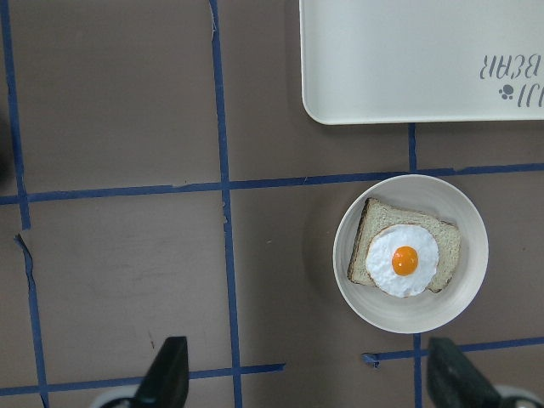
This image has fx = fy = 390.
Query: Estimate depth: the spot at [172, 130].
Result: 0.476 m
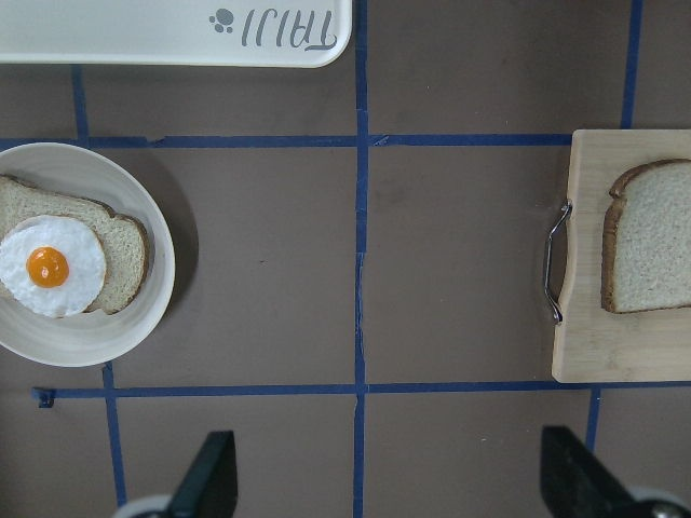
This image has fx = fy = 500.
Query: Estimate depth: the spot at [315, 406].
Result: 0.495 m
